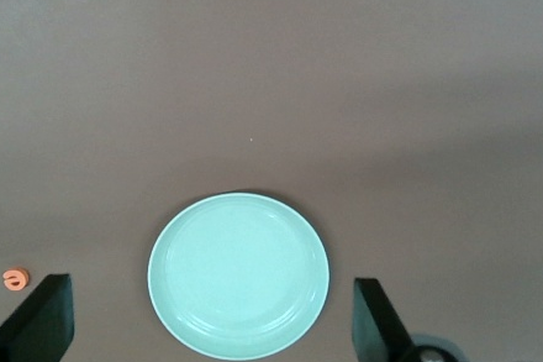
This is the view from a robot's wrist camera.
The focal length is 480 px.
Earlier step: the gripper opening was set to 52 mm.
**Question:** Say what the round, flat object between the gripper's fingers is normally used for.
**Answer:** Serving food

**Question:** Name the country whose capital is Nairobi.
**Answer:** Kenya

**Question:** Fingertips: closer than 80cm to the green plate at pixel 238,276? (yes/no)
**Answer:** Yes

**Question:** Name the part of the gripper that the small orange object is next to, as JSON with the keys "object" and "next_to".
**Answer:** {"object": "small orange object", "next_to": "left gripper finger"}

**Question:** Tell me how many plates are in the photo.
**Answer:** One

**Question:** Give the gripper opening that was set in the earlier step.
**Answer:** 52 mm

